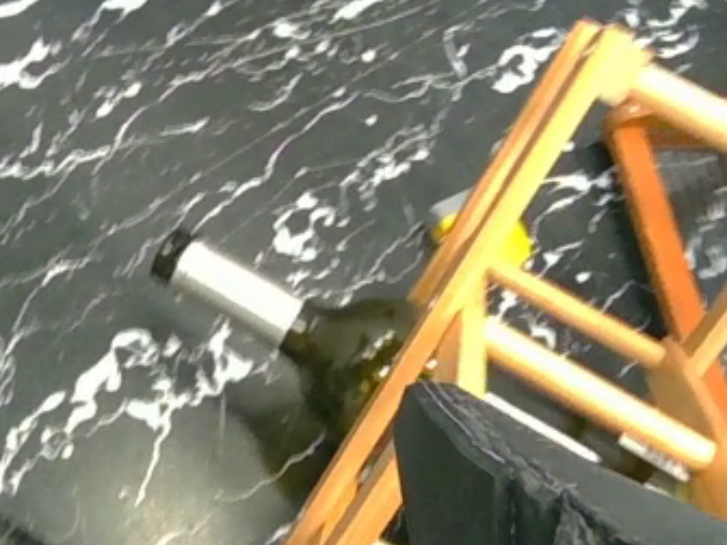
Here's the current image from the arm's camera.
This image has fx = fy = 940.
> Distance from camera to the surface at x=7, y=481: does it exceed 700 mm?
no
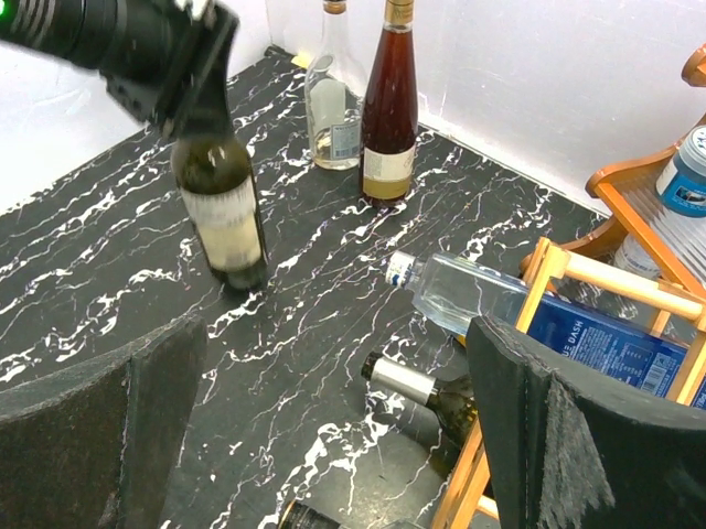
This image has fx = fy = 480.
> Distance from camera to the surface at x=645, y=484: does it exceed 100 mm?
no
